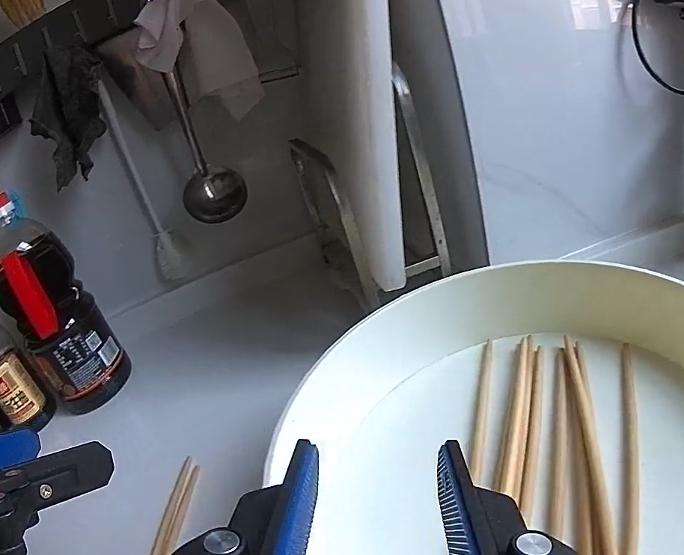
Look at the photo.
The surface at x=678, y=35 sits thirty-one centimetres from the camera.
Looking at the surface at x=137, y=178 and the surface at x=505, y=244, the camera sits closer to the surface at x=505, y=244.
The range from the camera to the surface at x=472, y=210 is thirty-five centimetres.
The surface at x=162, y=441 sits thirty-eight centimetres from the camera.
